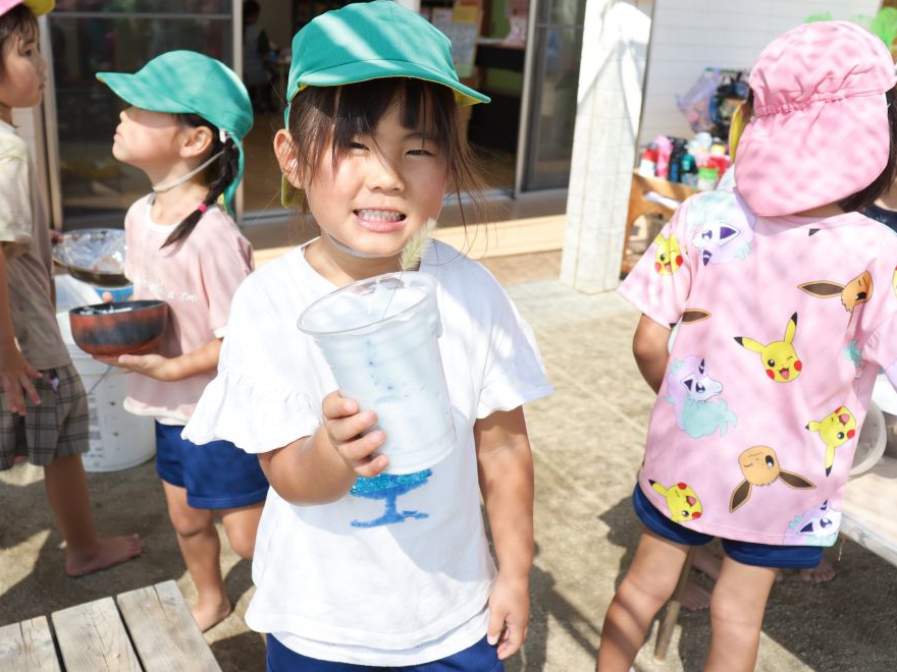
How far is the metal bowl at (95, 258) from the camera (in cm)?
339.5
